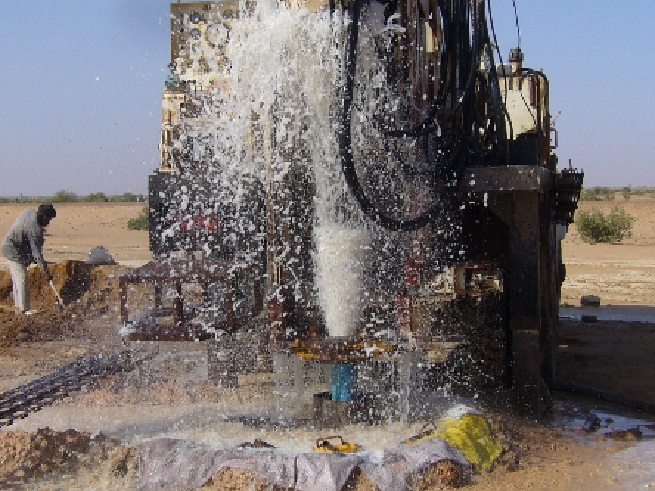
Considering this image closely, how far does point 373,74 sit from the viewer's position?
6.44 m

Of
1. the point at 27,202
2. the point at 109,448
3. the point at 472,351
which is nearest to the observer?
the point at 109,448

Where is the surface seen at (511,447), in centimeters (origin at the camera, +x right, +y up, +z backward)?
(118, -130, -638)

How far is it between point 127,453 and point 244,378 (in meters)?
3.04

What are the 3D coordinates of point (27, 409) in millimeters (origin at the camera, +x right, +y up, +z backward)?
(-1951, -1064, -6353)

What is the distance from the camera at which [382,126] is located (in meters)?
6.37

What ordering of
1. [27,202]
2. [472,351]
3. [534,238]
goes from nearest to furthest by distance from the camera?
1. [534,238]
2. [472,351]
3. [27,202]

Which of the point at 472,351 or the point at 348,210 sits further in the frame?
the point at 472,351

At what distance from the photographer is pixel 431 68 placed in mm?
7251

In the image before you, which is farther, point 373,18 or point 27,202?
point 27,202

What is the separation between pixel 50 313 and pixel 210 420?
6469 millimetres

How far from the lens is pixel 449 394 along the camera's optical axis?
7697 millimetres

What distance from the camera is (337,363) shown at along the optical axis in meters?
6.45

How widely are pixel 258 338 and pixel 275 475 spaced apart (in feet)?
3.89

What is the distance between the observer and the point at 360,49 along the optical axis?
6.35m

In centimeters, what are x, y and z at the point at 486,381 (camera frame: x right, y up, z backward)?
(133, -114, -828)

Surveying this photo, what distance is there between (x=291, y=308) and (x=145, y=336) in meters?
1.01

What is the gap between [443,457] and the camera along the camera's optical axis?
5.75 m

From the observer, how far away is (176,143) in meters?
8.14

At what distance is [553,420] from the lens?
24.9 feet

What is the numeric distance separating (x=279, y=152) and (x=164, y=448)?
1.98 metres

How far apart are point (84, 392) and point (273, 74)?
335cm
